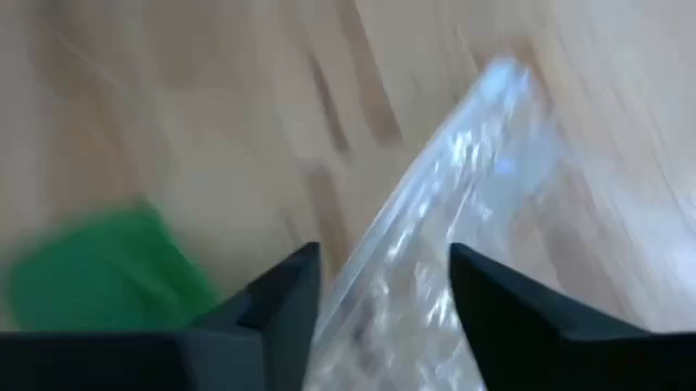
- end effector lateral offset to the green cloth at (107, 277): left by 8.9 centimeters
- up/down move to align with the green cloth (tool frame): down by 0.7 centimeters
